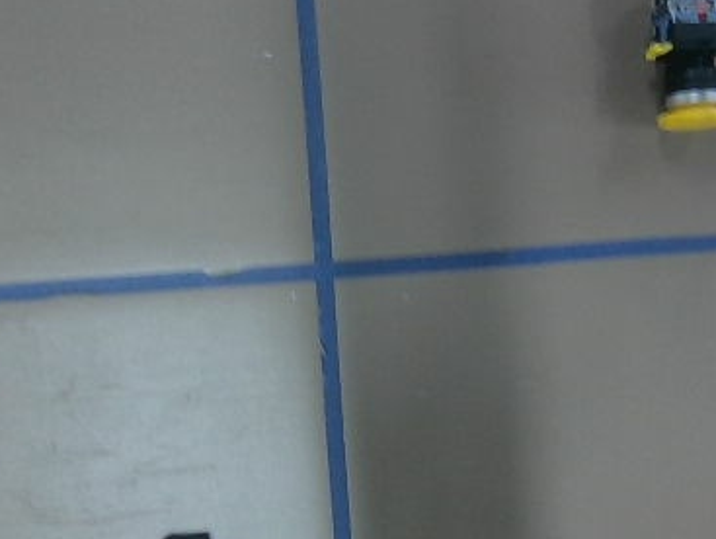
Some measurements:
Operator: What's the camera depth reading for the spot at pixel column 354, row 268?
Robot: Depth: 49.5 cm.
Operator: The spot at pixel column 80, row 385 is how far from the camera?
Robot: Somewhere near 49.3 cm.
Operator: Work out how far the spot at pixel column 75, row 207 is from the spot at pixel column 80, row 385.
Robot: Straight line: 9.4 cm.
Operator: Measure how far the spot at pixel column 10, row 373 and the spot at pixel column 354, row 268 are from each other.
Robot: My estimate is 18.9 cm.
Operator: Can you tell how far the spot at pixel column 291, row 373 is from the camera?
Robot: The camera is 49.7 cm from the spot at pixel column 291, row 373.
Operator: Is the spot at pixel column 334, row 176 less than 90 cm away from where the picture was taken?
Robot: yes
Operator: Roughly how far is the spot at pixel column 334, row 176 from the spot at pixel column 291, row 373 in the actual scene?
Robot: That's roughly 10.9 cm.
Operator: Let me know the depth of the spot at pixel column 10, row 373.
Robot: Maybe 49.1 cm.
